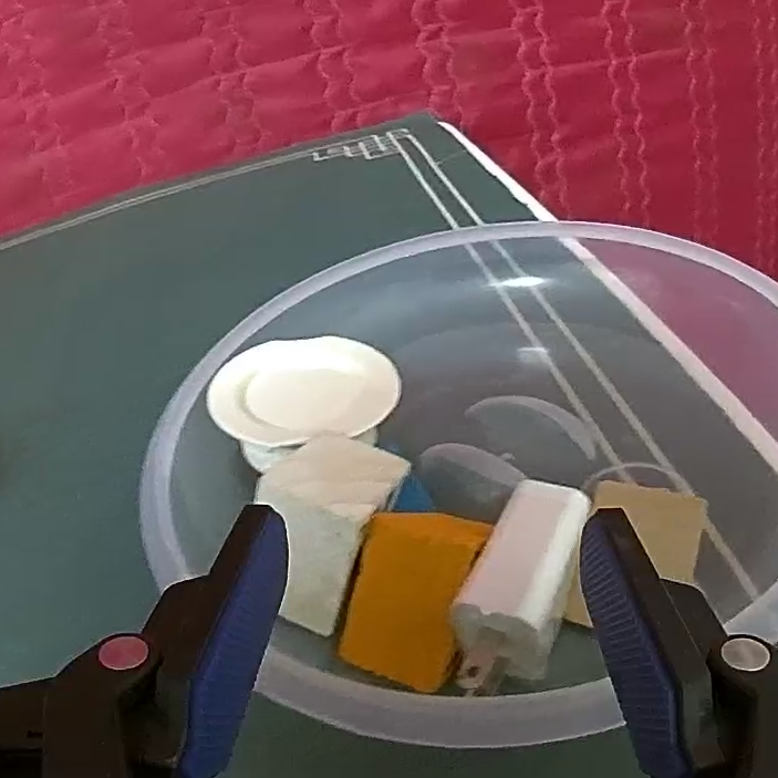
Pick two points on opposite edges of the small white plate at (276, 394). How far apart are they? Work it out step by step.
Real size ≈ 6.7 cm
Opposite edges: (208, 399), (400, 384)
Size in pixels = sqrt((400 - 208)^2 + (399 - 384)^2) = 193 px
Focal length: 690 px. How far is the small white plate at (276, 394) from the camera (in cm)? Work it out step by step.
Depth = focal length * real size / size in pixels = 690 * 6.7 / 193 = 24.0 cm
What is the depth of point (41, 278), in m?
0.46
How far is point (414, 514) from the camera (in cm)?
17.9
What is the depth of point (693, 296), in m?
0.26
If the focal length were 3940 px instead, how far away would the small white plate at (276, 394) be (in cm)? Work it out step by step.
Depth = focal length * real size / size in pixels = 3940 * 6.7 / 193 = 136.8 cm
